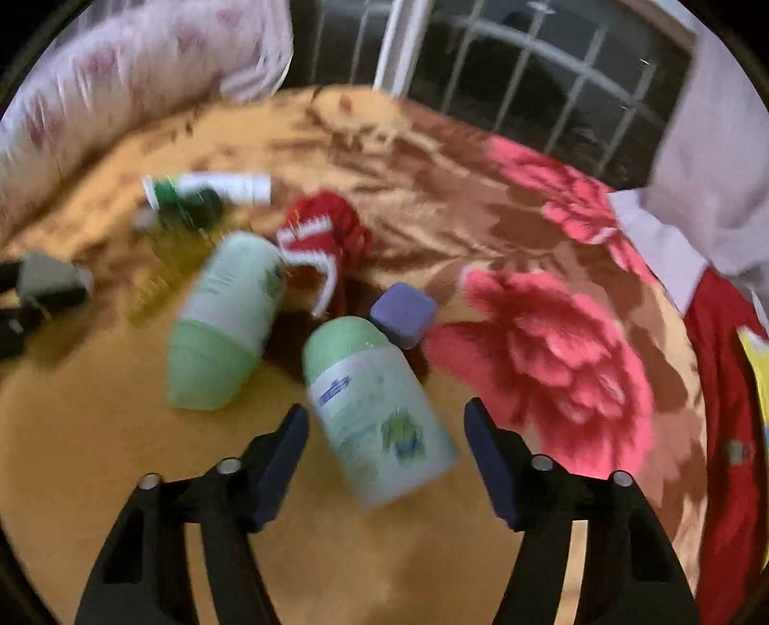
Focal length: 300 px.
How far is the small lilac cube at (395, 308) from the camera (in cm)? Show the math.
Actual size ≈ 3.2 cm
Edges: (379, 297), (426, 331)
Apparent size = √((426 − 379)² + (331 − 297)²) = 58 px
Depth = focal length × actual size ÷ apparent size = 300 × 3.2 ÷ 58 = 16.6 cm
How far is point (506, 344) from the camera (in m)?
0.179
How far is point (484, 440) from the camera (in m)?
0.092
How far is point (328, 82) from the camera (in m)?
0.483
